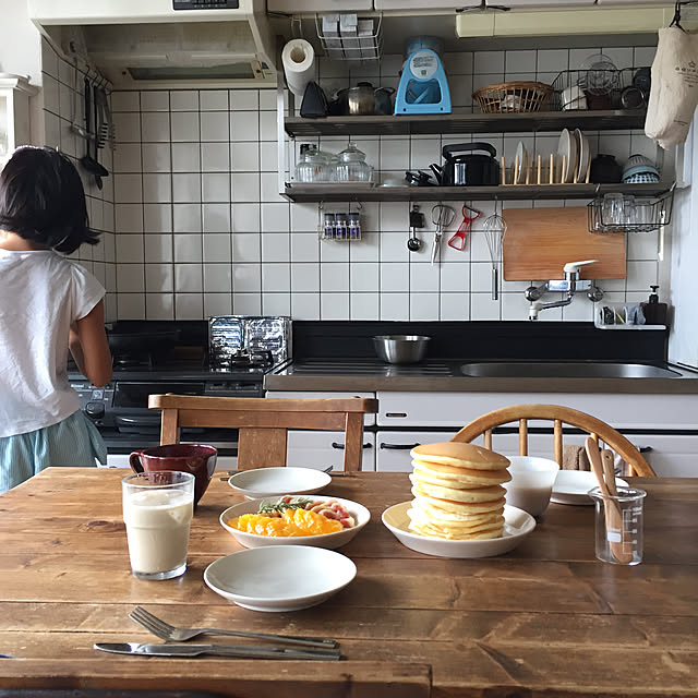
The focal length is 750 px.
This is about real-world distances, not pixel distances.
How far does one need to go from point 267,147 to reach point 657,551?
2.58 meters

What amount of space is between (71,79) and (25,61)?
239 mm

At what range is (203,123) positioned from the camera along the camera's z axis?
3217 millimetres

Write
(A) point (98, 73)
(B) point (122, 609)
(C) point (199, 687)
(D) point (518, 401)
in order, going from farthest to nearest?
(A) point (98, 73), (D) point (518, 401), (B) point (122, 609), (C) point (199, 687)

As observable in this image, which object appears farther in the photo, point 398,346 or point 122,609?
point 398,346

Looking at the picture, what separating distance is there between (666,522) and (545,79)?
7.82 ft

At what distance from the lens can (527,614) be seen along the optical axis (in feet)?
2.61

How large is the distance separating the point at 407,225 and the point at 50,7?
1549mm

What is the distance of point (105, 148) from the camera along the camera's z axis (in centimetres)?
318

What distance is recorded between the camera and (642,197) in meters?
3.04

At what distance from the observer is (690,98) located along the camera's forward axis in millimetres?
2004

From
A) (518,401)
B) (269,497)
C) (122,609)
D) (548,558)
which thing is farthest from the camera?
(518,401)

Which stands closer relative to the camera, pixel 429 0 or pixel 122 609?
pixel 122 609

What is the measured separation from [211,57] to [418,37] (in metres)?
0.81

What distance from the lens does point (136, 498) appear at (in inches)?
36.4

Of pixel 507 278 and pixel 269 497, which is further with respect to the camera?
pixel 507 278

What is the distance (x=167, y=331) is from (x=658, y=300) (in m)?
2.07

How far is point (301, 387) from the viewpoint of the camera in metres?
2.60

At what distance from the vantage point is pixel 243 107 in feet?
10.5

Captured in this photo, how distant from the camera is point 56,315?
1.80m

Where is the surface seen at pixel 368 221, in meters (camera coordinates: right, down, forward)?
(0.08, -0.54, 3.18)

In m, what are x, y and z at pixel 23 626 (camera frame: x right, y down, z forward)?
(-0.33, 0.28, 0.76)

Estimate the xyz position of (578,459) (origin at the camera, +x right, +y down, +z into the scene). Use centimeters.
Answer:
(59, 28, 193)
